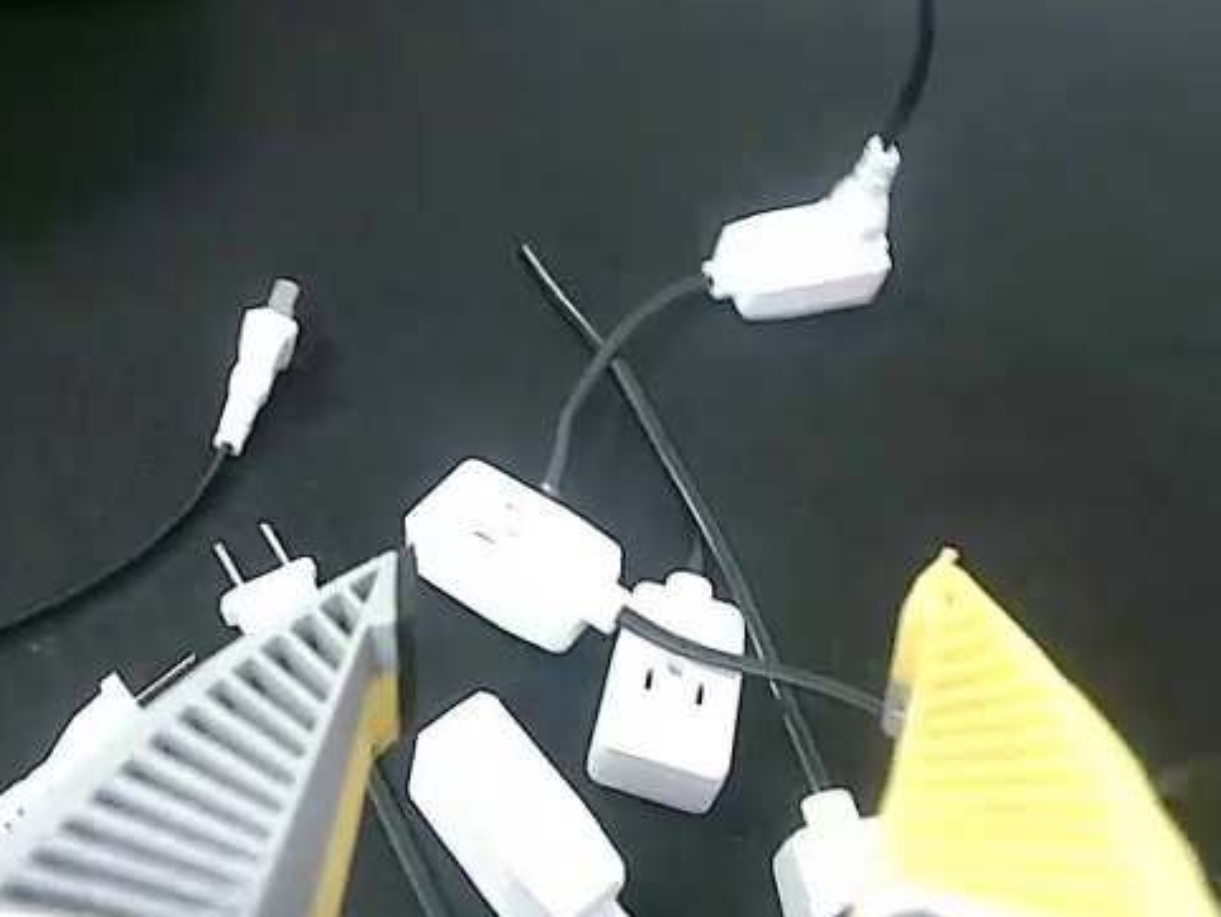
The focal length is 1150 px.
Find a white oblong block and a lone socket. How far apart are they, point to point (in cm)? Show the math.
White oblong block: pixel (523, 822), depth ≈ 23.4 cm
Lone socket: pixel (804, 259), depth ≈ 35.2 cm
Offset across the image ≈ 15.6 cm
Depth offset = 35.2 - 23.4 = 11.8 cm
Straight-line distance = √(offset across the image² + depth offset²) = √(15.6² + 11.8²) = 19.6 cm
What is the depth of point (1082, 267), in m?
0.379
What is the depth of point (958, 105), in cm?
42.1
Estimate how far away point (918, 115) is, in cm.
41.4
